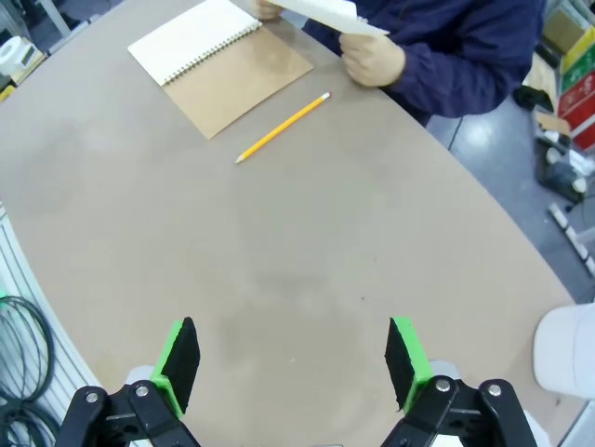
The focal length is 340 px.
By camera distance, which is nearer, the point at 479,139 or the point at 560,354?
the point at 560,354

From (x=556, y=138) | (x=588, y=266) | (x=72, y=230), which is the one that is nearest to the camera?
(x=72, y=230)

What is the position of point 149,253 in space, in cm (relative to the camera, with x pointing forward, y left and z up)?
(41.9, 19.6, -2.8)

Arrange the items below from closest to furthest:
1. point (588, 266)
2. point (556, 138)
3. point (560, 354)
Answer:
point (560, 354) < point (588, 266) < point (556, 138)

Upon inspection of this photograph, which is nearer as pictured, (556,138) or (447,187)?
(447,187)

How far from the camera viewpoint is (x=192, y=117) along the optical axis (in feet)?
1.53

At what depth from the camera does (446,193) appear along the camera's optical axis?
17.77 inches

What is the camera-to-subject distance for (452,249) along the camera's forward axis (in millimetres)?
431

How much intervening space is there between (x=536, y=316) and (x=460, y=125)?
4.464 feet

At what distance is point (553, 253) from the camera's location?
1356mm

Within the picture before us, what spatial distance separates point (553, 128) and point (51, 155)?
2.13m

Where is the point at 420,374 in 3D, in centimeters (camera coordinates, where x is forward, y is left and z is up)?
(9.4, -3.8, -4.4)

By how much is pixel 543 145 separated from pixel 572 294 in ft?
2.71

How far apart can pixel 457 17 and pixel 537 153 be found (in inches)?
59.50

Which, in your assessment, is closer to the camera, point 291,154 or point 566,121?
point 291,154

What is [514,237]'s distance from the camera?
43.9 centimetres

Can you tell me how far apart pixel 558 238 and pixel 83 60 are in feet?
6.56

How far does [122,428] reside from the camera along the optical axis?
81mm

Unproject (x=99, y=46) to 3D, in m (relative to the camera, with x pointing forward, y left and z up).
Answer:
(0.509, 0.386, 0.364)

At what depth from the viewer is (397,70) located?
444 millimetres

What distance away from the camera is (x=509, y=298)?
416 millimetres

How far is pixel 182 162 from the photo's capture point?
1.478 feet

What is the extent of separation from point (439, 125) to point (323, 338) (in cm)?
143.4
